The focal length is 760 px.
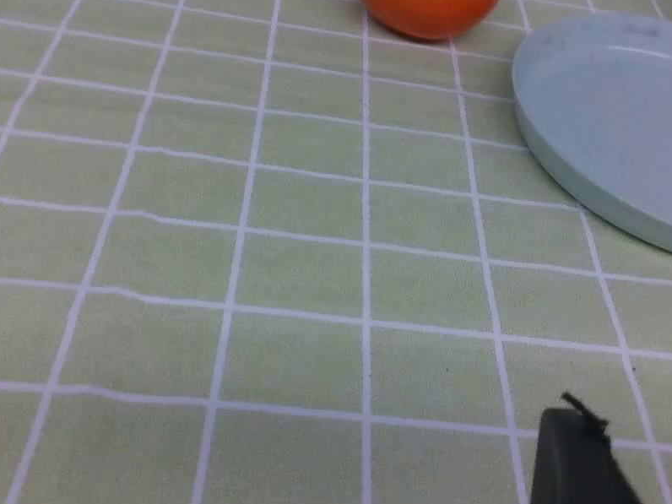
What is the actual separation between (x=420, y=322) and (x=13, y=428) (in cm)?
13.1

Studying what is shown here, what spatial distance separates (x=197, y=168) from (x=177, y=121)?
3.1 centimetres

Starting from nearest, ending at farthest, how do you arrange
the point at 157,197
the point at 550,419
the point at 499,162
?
the point at 550,419
the point at 157,197
the point at 499,162

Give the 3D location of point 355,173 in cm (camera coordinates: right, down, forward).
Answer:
(0.8, -3.3, 32.0)

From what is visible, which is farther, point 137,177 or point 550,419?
point 137,177

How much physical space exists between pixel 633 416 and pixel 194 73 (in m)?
0.236

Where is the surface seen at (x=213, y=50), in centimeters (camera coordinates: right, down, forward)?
(-5.9, -9.7, 37.1)

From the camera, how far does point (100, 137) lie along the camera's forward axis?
1.014 ft

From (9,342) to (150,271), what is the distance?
50 mm

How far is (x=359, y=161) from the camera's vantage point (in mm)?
327

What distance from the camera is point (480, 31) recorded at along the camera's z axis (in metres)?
0.434

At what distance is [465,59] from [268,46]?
0.348 feet

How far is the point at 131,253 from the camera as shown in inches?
10.49

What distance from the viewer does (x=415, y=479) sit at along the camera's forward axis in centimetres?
22.1

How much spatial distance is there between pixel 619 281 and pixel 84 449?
0.677ft

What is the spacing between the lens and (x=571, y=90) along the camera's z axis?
39.4 cm

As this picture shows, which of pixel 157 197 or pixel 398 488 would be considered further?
pixel 157 197

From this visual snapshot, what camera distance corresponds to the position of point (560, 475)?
0.308 ft

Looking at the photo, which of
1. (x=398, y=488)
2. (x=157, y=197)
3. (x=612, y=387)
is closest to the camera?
(x=398, y=488)

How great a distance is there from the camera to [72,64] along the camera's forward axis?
341 mm

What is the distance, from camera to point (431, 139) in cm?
34.9

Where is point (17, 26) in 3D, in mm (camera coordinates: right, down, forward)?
(-144, -102, 355)

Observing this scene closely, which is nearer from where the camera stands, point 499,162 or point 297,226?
point 297,226
